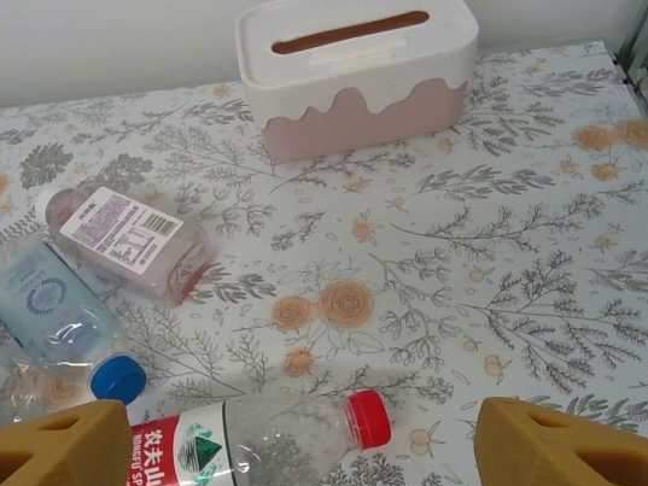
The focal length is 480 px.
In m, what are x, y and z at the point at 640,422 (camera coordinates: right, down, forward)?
(0.186, 0.106, 0.286)

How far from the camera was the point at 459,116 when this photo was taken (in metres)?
0.431

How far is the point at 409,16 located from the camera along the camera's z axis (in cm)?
40.0

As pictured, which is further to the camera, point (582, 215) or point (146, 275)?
point (582, 215)

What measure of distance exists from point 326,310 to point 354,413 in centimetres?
9.3

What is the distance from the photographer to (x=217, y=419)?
0.827 feet

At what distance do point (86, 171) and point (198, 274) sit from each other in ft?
0.623

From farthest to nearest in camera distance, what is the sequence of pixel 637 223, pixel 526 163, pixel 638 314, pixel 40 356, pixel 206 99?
pixel 206 99
pixel 526 163
pixel 637 223
pixel 638 314
pixel 40 356

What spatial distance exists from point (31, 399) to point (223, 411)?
157 millimetres

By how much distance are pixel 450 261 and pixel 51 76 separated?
0.511m

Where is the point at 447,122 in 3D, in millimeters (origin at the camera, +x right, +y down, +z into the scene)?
(108, -106, 425)

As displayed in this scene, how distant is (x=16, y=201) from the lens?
449 millimetres

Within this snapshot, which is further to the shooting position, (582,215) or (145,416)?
(582,215)

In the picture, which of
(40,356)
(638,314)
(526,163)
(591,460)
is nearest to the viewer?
(591,460)

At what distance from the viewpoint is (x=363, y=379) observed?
1.041ft

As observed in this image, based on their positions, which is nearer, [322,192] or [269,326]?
[269,326]

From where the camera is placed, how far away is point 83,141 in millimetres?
487

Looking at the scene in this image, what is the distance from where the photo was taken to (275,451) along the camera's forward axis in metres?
0.277

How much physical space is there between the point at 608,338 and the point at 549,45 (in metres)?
0.341

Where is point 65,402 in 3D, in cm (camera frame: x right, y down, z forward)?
(-18.6, 11.5, 33.0)

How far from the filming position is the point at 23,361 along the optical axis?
31.3cm

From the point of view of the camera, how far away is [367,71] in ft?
1.196
